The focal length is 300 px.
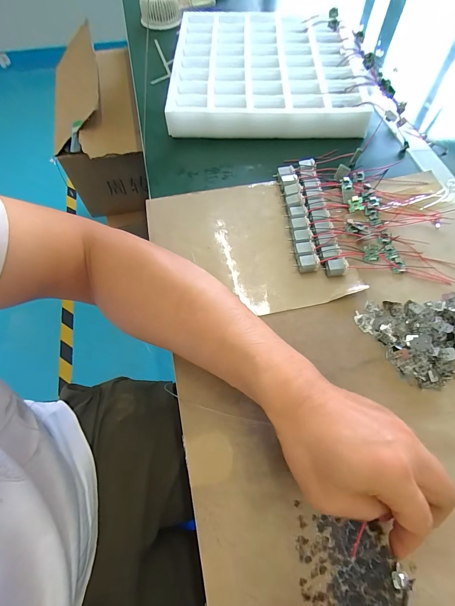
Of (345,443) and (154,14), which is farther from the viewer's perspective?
(154,14)

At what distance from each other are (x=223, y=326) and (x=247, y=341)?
0.024 m

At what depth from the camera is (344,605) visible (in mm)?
205

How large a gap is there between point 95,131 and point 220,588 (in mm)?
1012

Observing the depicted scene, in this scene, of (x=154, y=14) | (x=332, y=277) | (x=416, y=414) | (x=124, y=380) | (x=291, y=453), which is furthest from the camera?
(x=154, y=14)

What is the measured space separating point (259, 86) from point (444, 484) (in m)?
0.557

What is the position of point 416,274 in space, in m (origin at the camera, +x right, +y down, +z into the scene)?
(0.227, -0.033, 0.342)

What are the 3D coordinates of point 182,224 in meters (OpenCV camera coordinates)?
(-0.057, -0.102, 0.400)

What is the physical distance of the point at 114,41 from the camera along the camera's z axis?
1.479 metres

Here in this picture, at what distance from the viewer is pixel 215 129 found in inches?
18.65

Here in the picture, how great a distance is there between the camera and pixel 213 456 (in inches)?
10.27

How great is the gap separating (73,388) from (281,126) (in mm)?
520

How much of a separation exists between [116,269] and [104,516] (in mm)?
310

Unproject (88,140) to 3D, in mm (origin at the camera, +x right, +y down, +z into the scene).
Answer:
(-374, -439, 855)

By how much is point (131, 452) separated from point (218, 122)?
1.623ft

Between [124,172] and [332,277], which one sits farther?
[124,172]

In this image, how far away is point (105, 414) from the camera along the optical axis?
0.424 m

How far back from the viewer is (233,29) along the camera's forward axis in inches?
22.13

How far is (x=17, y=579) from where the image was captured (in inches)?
9.33

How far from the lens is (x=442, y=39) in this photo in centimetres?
102.6

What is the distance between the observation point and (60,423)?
0.389 meters

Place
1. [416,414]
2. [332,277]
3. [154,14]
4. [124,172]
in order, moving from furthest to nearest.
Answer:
[124,172], [154,14], [332,277], [416,414]
